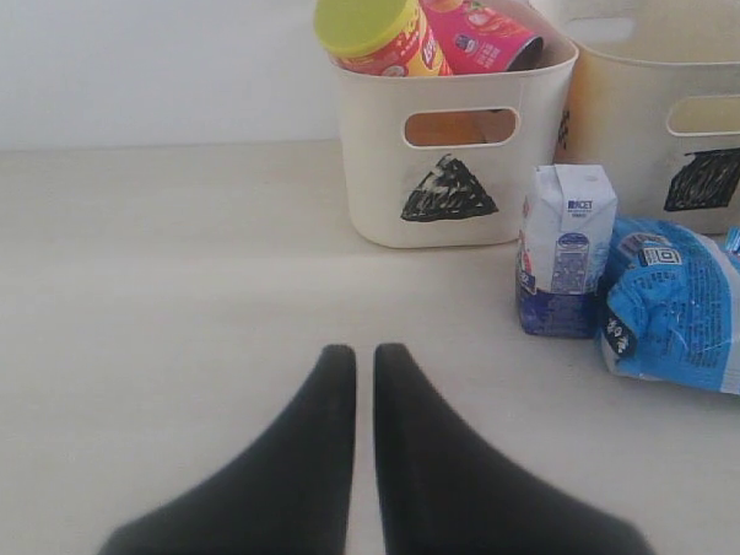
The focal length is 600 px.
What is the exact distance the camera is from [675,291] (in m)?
0.318

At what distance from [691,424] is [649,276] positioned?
0.278 feet

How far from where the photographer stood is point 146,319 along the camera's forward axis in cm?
43.0

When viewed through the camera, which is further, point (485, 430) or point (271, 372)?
point (271, 372)

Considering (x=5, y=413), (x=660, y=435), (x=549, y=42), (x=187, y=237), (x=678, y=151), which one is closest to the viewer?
(x=660, y=435)

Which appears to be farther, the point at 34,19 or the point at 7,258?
the point at 34,19

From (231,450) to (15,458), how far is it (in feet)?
0.387

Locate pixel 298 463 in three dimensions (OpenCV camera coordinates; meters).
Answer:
(-0.008, 0.022, 0.074)

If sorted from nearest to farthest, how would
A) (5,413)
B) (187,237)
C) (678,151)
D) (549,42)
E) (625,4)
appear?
(5,413), (678,151), (549,42), (187,237), (625,4)

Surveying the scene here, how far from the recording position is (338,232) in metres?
0.516

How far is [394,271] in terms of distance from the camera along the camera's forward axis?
46.6 centimetres

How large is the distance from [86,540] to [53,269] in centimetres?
26.2

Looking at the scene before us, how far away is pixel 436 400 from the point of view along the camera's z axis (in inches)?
3.69

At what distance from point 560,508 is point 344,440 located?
30mm

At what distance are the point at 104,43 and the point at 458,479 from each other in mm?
670

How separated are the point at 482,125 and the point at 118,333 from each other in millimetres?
309

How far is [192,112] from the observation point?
2.173ft

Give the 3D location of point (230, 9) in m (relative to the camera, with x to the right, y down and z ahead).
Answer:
(-0.140, -0.268, 0.596)

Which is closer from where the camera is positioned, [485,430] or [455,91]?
[485,430]

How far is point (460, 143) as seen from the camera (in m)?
0.472

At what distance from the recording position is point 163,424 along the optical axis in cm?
35.2

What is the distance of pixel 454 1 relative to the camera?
0.483 meters

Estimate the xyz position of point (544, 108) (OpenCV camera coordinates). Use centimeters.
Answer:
(11.9, -11.6, 41.1)
